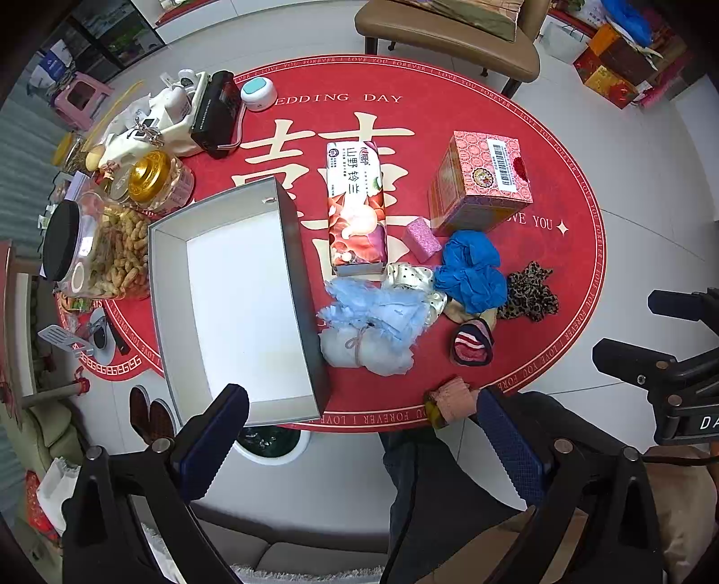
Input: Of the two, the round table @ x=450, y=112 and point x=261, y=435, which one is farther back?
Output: Point x=261, y=435 is more distant.
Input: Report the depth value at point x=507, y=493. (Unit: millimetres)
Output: It's about 812 mm away.
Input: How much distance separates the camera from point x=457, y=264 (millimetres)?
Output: The depth is 349 mm.
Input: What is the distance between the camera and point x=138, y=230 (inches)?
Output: About 12.6 in.
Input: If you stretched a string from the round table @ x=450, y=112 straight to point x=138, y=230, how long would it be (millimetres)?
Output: They're about 559 mm apart.
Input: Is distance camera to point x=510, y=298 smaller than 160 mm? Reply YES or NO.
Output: NO.
